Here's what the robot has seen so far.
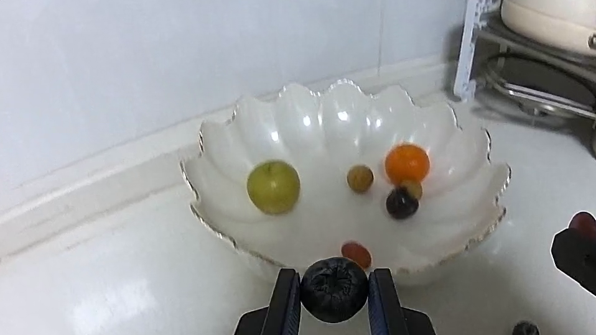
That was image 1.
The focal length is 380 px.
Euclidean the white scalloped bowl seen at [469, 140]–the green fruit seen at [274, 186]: 0.198 m
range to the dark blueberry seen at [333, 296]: 0.111 m
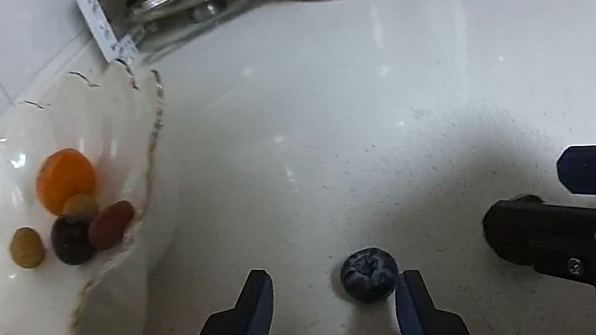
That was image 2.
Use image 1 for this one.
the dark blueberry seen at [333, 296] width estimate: 0.022 m
